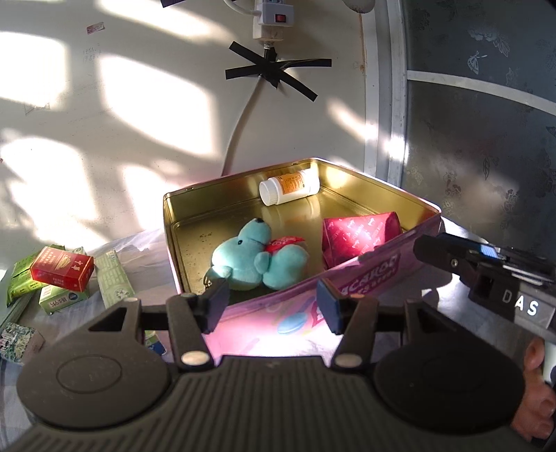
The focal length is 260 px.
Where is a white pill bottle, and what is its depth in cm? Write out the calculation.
Location: (290, 185)
Endpoints: (260, 194), (319, 179)
Apparent span = sqrt((319 - 260)^2 + (194 - 179)^2) = 61 px
Physical span: about 11.7 cm
Distance = focal length * physical span / apparent span = 260 * 11.7 / 61 = 49.9 cm
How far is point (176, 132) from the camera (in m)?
0.414
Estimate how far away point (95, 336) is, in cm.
6.4
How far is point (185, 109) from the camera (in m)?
0.403
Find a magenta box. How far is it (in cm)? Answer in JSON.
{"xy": [354, 239], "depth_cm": 29.0}
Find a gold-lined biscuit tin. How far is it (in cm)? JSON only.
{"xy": [365, 275], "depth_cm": 22.7}
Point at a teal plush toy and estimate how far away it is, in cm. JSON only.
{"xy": [254, 257], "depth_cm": 25.7}
